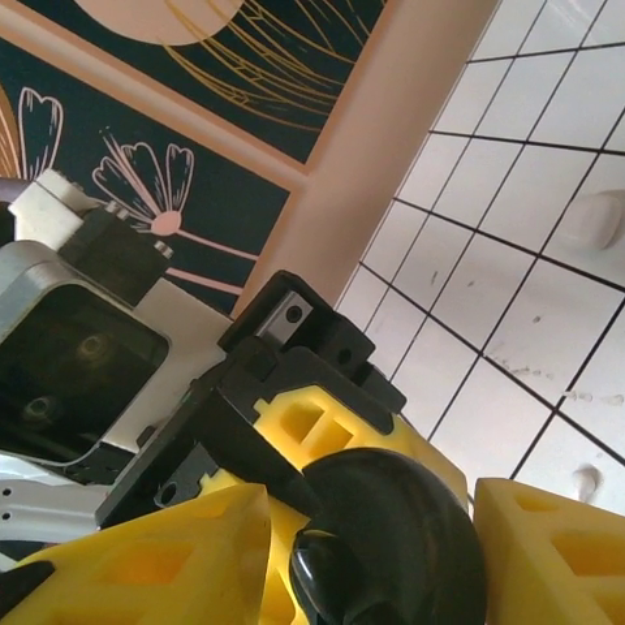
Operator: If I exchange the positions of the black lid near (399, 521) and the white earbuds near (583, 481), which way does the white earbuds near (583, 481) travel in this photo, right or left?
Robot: Left
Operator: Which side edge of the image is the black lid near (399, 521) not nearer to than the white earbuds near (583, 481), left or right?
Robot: Right
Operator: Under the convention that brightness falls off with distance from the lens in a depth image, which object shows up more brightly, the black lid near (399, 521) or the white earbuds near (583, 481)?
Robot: The black lid
